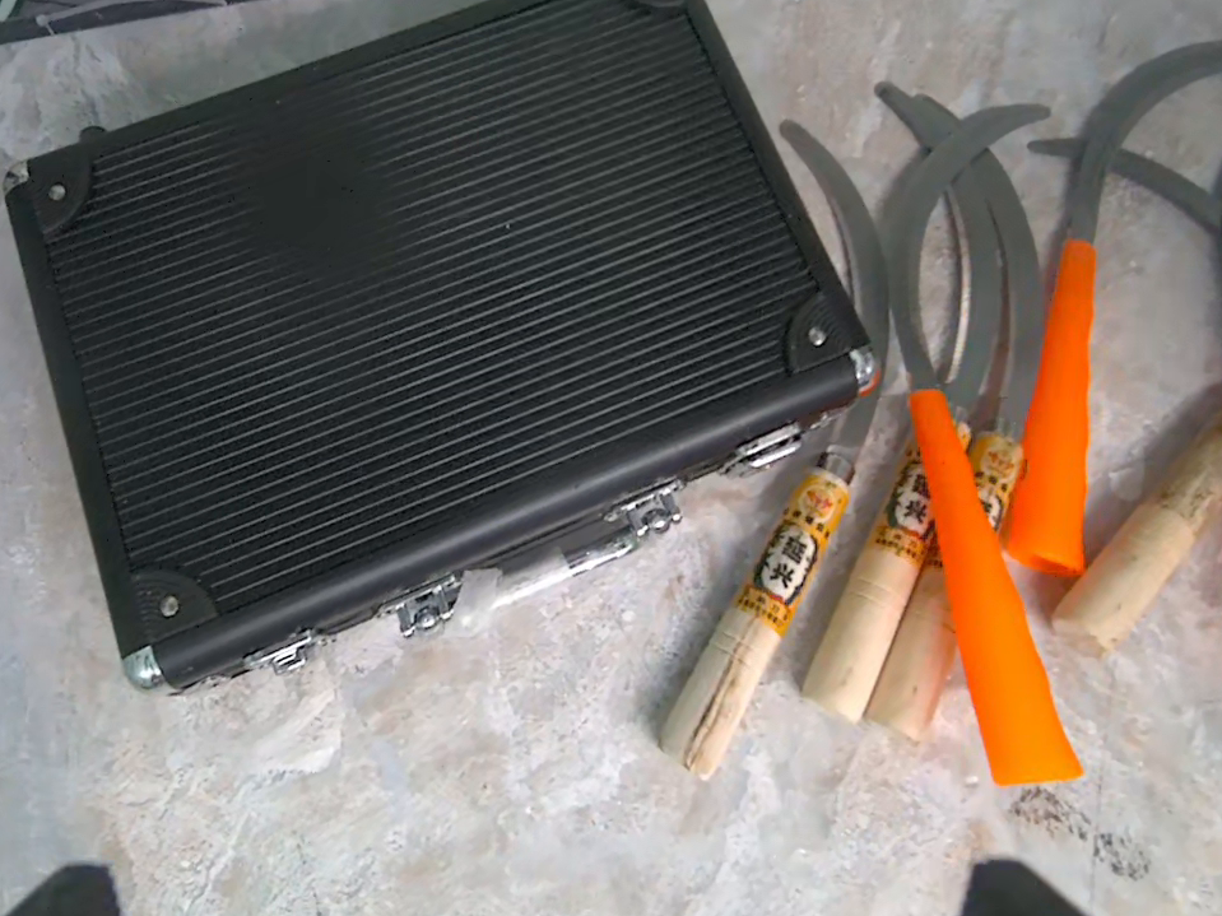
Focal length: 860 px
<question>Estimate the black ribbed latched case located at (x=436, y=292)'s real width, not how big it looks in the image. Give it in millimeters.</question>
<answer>About 202 mm across.</answer>
